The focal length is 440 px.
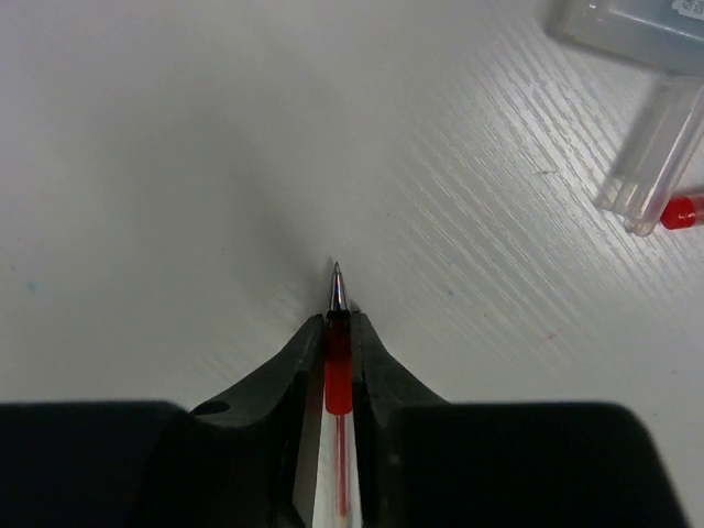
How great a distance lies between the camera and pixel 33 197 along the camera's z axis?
0.142 m

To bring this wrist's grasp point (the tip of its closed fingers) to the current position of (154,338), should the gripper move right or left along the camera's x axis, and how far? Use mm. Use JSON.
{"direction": "left", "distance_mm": 67}

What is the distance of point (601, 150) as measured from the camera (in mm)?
128

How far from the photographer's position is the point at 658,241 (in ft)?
0.445

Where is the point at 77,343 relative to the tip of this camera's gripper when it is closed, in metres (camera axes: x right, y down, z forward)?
(-0.097, 0.009, 0.009)

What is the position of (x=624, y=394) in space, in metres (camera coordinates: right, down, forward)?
(0.096, 0.045, 0.153)

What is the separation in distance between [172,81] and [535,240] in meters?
0.121

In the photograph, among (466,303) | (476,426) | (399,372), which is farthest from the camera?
(466,303)

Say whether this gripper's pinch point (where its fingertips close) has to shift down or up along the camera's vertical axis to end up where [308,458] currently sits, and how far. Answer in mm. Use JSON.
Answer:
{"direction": "down", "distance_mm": 24}

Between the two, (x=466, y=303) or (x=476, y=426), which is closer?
(x=476, y=426)

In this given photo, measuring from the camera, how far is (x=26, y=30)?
0.412 feet

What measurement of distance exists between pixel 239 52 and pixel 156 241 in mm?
66

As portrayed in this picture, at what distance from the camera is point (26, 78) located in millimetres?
130

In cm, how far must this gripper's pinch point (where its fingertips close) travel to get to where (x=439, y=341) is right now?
3.5

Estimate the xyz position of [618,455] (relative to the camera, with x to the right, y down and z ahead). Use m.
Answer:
(0.019, 0.014, 0.031)

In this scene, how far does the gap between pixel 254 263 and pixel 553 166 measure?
0.099 m

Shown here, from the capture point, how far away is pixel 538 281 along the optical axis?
14.2cm

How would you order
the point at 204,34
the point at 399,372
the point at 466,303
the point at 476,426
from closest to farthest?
the point at 476,426 → the point at 399,372 → the point at 204,34 → the point at 466,303

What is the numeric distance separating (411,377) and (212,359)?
0.093m

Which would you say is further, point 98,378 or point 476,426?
point 98,378

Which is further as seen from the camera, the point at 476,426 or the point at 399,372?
the point at 399,372

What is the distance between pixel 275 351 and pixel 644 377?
13.0cm

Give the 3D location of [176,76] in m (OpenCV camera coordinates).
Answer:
(-0.053, -0.056, 0.128)

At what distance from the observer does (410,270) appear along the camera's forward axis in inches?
5.63

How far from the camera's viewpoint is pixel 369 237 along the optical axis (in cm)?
14.0

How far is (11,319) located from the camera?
15.7 centimetres

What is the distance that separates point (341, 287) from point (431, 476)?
0.376 feet
